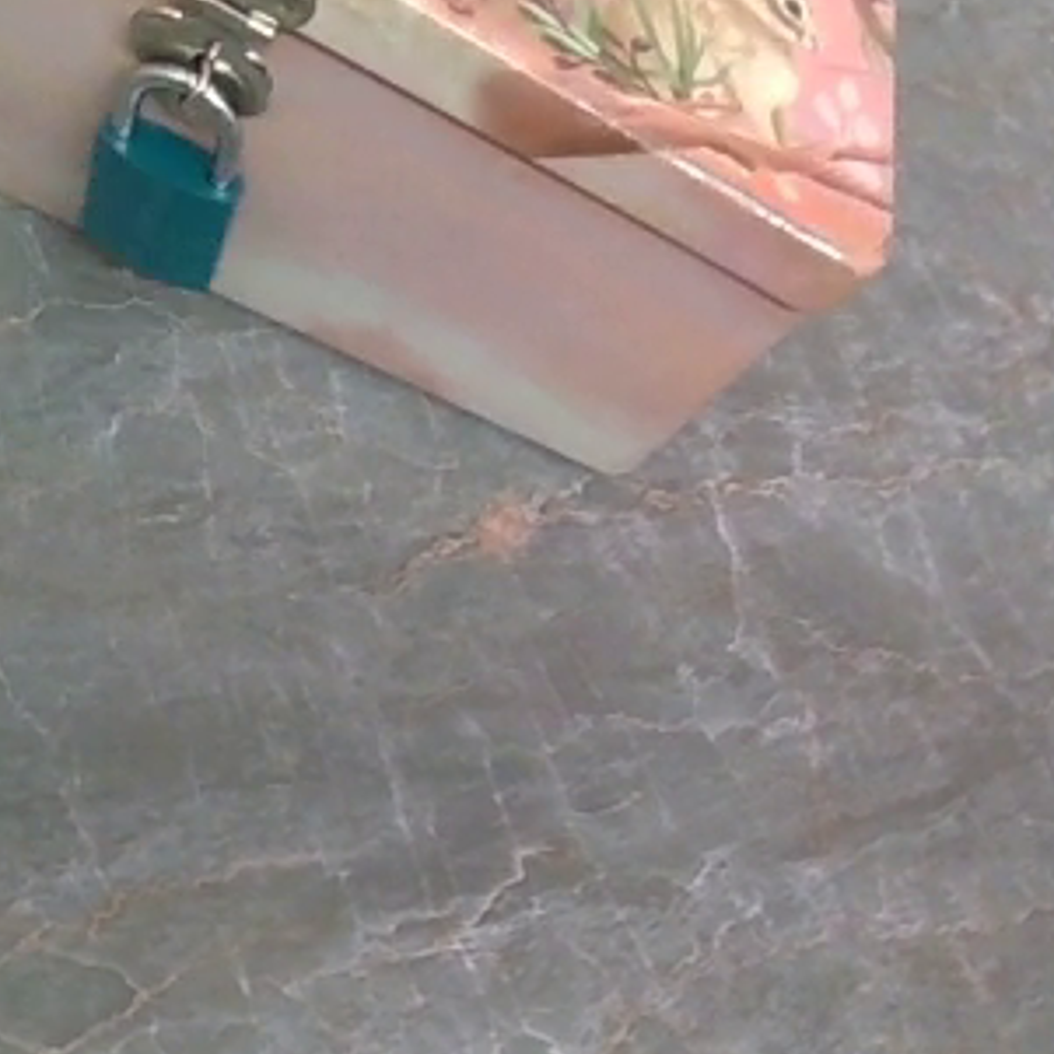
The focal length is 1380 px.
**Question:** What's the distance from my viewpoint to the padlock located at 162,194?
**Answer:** 0.235 metres.

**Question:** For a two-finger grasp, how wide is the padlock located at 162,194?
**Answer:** 0.025 metres.

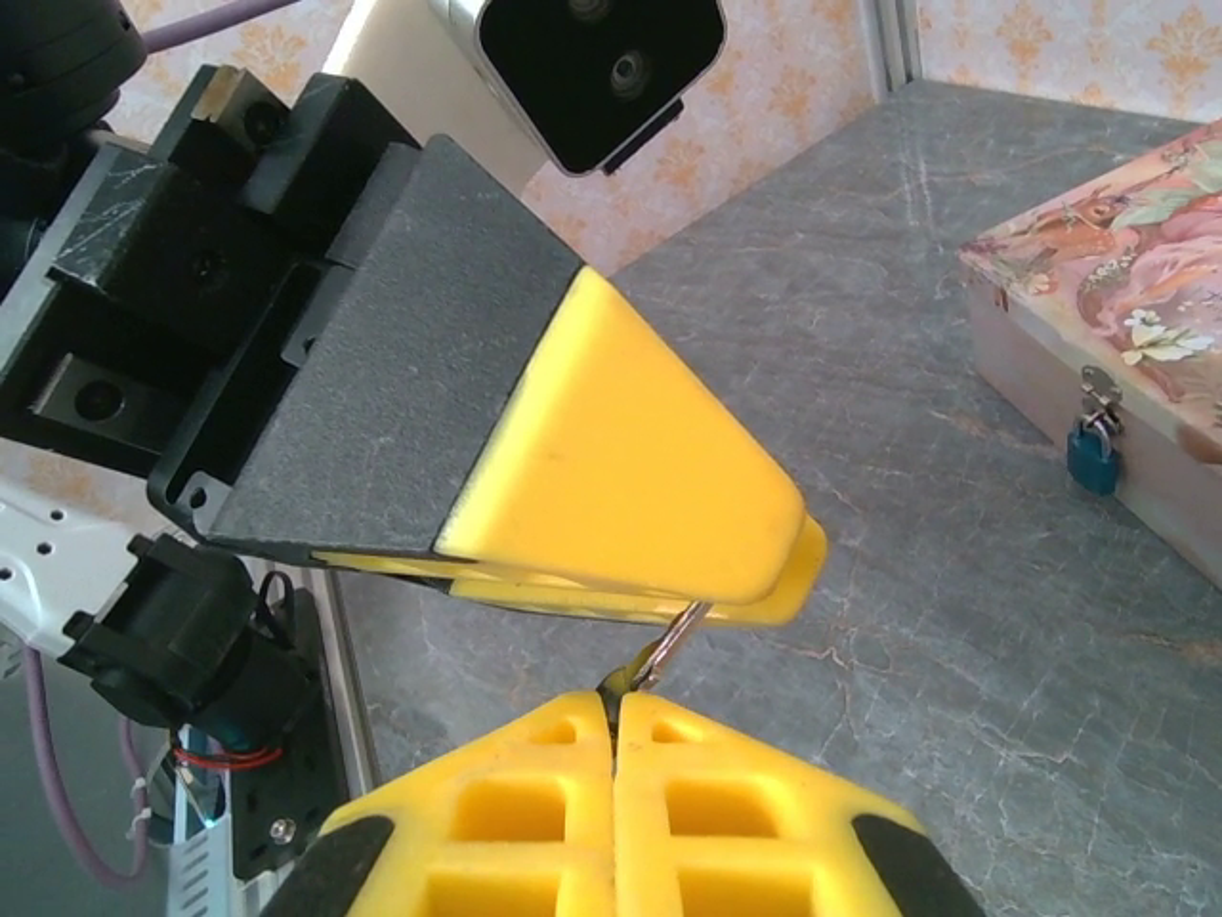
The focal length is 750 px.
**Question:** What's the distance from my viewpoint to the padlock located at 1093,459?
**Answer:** 0.345 metres.

